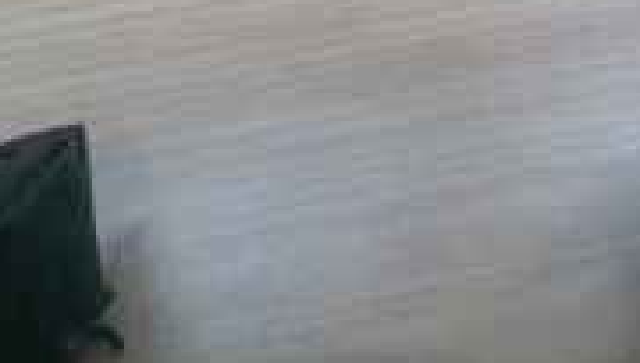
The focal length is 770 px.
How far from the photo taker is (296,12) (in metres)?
0.119

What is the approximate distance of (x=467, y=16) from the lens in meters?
0.118

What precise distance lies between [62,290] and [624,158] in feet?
0.250

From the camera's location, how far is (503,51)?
11.6 centimetres

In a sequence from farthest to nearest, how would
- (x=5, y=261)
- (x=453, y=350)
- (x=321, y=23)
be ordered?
1. (x=321, y=23)
2. (x=453, y=350)
3. (x=5, y=261)

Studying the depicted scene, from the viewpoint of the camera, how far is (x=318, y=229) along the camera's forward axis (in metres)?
0.104

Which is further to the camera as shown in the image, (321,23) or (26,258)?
(321,23)

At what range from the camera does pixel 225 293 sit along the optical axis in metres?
0.101

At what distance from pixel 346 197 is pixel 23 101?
1.95 inches

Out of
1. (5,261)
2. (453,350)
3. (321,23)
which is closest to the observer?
(5,261)

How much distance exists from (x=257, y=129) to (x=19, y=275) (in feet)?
0.148

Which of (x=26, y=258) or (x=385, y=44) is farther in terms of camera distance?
(x=385, y=44)

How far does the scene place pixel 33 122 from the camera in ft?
0.367

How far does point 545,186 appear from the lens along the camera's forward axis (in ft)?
0.349

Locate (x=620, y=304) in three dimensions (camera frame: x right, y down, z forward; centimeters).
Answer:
(3.9, 1.6, 9.9)

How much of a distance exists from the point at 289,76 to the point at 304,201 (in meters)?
0.020

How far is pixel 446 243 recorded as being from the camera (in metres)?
0.103

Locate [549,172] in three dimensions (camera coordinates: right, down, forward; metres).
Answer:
(0.032, -0.001, 0.107)

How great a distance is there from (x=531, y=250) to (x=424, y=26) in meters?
0.038

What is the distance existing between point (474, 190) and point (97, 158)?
0.053 meters

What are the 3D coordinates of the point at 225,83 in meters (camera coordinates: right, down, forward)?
(-0.014, -0.014, 0.114)

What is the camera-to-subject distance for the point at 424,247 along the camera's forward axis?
10.3 cm
